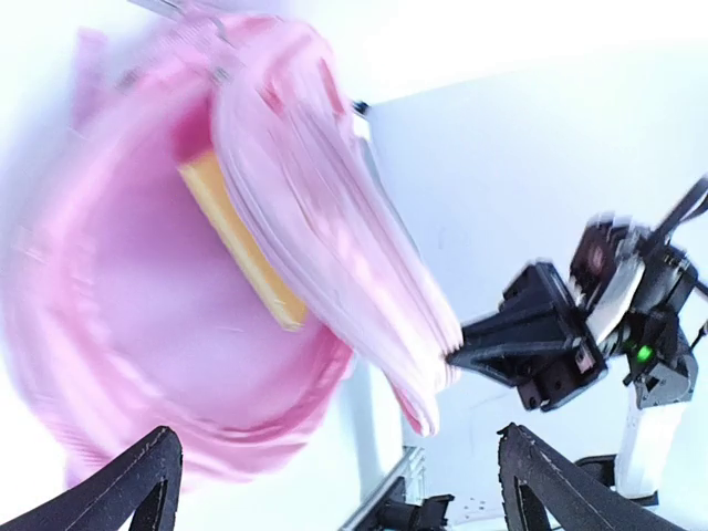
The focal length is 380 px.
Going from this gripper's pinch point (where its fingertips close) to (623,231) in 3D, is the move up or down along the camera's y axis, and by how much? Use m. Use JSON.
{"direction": "up", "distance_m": 0.067}

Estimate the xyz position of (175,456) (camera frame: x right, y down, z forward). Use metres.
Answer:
(-0.048, 0.056, 0.089)

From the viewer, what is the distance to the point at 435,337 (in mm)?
203

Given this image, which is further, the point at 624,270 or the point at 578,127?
the point at 578,127

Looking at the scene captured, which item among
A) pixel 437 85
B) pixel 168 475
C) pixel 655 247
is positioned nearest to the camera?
pixel 168 475

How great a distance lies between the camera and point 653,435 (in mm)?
273

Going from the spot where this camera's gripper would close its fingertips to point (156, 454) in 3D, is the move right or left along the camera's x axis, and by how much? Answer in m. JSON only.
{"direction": "left", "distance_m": 0.048}

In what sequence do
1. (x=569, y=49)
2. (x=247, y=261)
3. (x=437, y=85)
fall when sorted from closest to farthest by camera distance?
(x=247, y=261) < (x=569, y=49) < (x=437, y=85)

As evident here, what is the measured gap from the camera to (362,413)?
0.591 m

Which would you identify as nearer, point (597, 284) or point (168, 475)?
point (168, 475)

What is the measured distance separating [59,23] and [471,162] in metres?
0.679

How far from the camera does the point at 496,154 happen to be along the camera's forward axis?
658 mm

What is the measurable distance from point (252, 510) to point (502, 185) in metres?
0.655

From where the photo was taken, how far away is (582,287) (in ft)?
0.695

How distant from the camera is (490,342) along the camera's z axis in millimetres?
217

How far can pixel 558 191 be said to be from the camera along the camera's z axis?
600 millimetres

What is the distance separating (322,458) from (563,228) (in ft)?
1.817

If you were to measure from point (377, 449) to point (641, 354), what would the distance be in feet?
1.653

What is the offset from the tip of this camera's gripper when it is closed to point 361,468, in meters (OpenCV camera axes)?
(0.028, 0.302, 0.475)

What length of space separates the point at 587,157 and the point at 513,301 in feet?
1.676

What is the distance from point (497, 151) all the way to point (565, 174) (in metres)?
0.139

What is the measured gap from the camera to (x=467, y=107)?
681mm

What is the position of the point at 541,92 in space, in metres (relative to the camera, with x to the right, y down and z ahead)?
(0.375, -0.317, 0.604)

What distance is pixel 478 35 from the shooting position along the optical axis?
1.681 ft

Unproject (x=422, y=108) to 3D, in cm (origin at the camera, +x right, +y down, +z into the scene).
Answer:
(16.1, -31.1, 73.1)

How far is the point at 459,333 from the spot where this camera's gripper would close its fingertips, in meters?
0.139

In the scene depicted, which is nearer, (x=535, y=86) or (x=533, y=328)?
(x=533, y=328)
